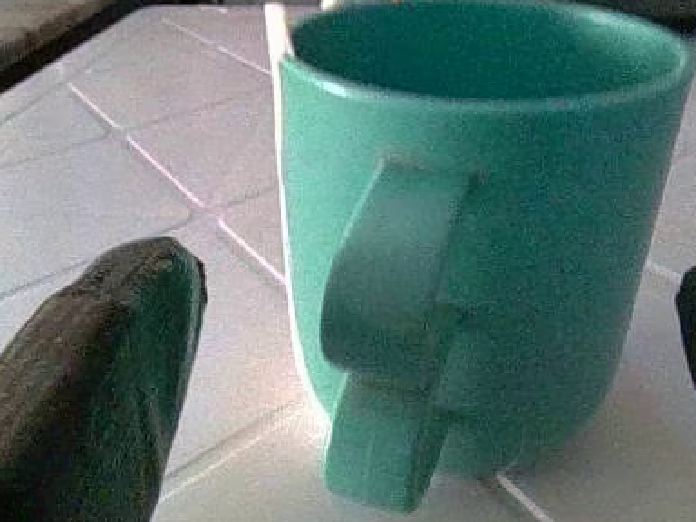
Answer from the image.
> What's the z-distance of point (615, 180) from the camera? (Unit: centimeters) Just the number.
12
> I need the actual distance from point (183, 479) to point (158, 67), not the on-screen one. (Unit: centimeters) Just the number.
35
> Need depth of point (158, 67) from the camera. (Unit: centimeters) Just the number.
47
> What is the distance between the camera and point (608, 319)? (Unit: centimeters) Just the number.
14
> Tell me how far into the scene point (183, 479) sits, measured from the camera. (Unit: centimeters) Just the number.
17
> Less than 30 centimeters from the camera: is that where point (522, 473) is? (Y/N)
Y
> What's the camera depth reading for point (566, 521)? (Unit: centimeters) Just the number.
16
